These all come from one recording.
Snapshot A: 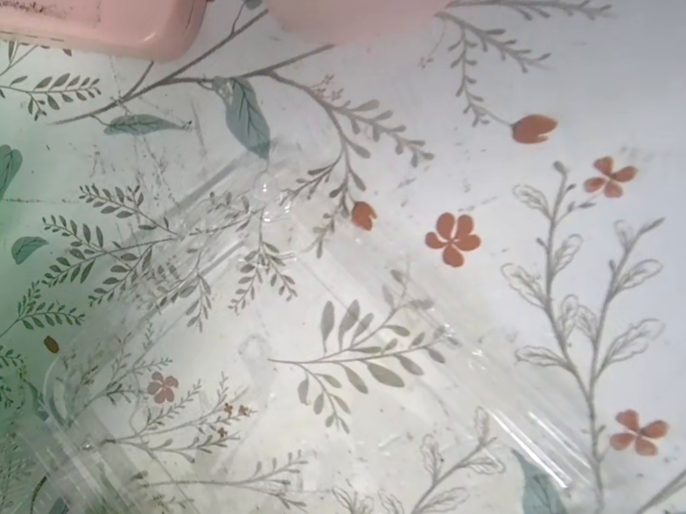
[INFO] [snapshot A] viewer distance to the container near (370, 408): 238 millimeters
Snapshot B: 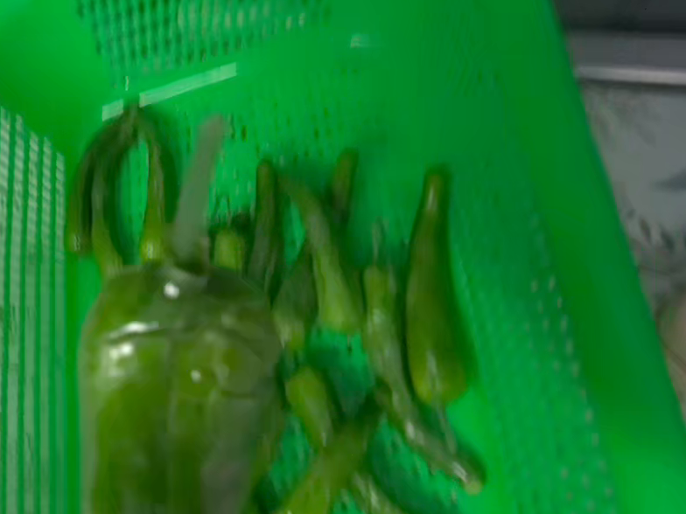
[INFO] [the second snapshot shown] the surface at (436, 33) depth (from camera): 320 millimeters
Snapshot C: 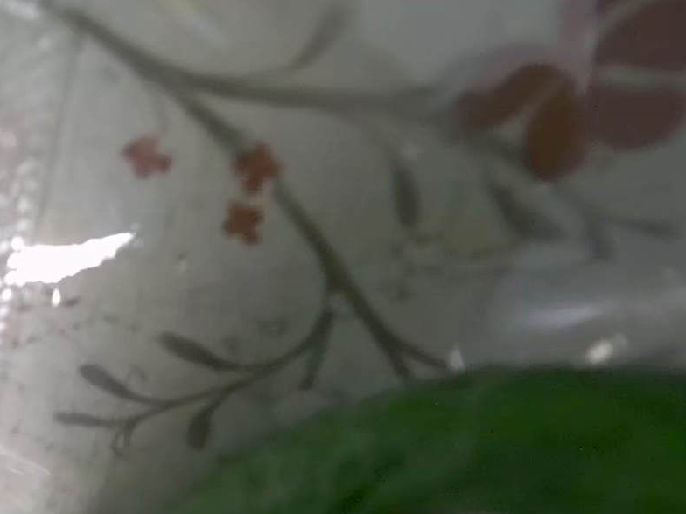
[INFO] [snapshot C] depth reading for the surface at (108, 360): 63 millimeters
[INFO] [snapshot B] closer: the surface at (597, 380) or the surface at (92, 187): the surface at (597, 380)
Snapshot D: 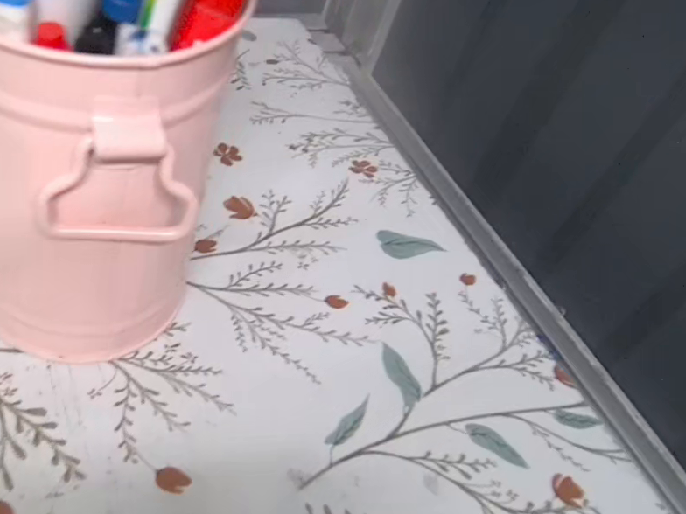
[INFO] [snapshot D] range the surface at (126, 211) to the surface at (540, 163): 264 millimeters
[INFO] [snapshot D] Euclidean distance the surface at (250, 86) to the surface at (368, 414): 222 millimeters
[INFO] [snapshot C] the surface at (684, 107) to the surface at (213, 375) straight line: 45 millimeters
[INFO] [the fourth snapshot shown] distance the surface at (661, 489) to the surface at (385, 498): 117 millimeters
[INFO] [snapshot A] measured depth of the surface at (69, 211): 264 millimeters
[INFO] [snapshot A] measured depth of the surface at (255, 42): 252 millimeters
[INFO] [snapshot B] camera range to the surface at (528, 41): 250 millimeters
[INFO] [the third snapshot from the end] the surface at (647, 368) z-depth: 206 millimeters
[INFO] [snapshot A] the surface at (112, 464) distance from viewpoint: 255 millimeters
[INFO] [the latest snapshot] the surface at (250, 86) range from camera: 382 millimeters
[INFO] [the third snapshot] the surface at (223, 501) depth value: 70 millimeters
